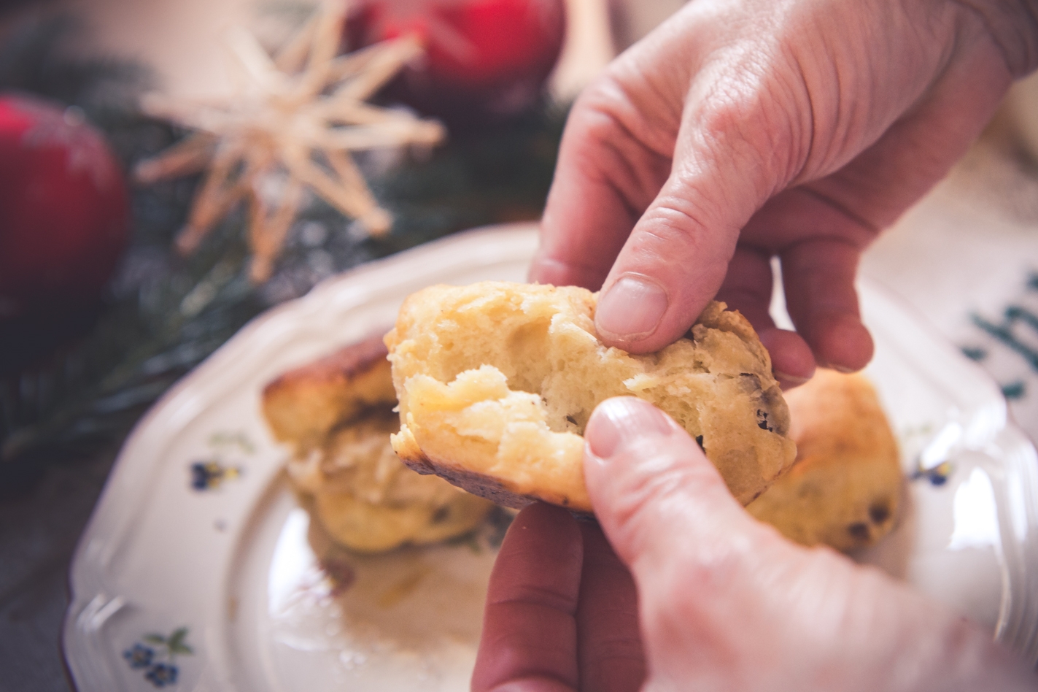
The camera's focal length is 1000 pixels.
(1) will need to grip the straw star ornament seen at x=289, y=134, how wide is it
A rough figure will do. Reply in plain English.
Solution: I'd estimate 8 centimetres.
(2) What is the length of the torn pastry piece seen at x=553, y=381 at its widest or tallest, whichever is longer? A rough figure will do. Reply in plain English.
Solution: I make the torn pastry piece seen at x=553, y=381 about 8 centimetres.
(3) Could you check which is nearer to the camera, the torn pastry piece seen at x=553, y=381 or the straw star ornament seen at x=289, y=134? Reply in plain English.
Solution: The torn pastry piece, it seems.
